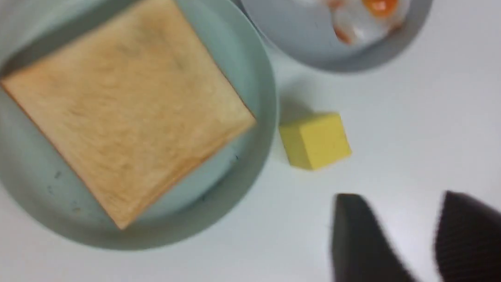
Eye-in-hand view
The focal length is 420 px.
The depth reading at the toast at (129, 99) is 0.27 m.
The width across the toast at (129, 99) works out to 0.11 m.
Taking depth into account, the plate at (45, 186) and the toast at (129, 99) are 0.08 m apart.
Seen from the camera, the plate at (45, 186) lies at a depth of 0.26 m.
